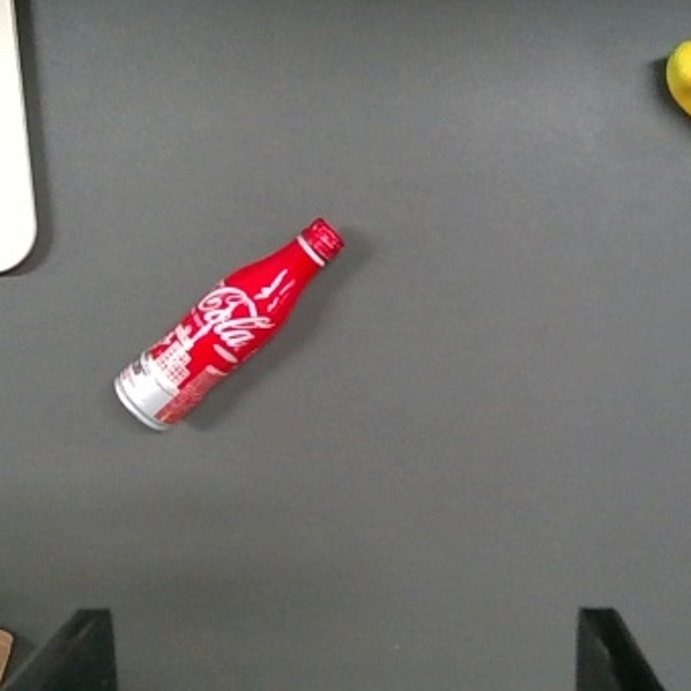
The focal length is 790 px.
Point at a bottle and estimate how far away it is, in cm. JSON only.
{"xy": [229, 325], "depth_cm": 52.5}
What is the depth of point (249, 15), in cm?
55.9
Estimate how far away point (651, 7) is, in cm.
55.3
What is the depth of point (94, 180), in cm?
57.4
